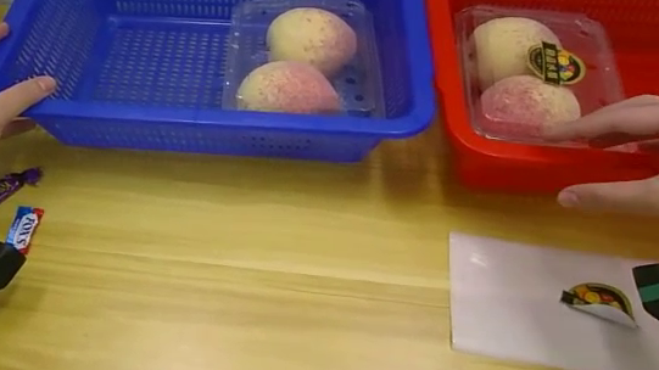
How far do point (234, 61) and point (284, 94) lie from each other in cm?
7.3

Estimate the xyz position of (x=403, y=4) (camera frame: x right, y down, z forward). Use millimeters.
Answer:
(64, -176, 499)

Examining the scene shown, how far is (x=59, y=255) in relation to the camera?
44.0 cm

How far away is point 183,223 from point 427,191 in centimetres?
21.4

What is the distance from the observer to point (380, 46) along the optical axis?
0.506 metres

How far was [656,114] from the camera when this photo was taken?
1.169 feet

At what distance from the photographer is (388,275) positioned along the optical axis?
1.519ft

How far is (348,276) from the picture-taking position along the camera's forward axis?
18.10 inches

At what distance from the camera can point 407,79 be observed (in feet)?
1.491

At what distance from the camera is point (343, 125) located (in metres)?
0.421

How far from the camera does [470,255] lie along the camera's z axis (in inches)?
18.80

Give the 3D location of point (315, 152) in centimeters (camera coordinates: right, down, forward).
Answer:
(-1.2, -3.2, 48.9)

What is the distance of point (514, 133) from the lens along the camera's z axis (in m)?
0.472

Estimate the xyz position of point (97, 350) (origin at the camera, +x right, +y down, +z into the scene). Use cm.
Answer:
(-16.8, 13.4, 40.4)

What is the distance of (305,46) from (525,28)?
19.4 cm
